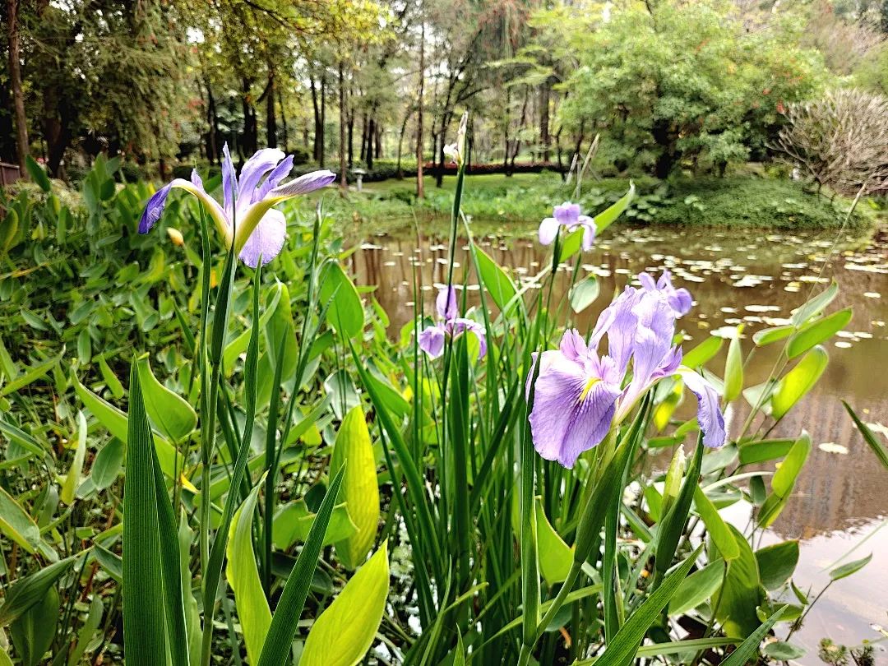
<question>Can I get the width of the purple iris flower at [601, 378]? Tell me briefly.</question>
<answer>I'd estimate 125 mm.</answer>
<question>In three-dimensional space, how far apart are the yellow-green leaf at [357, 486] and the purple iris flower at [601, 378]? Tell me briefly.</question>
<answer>Best guess: 242 mm.</answer>
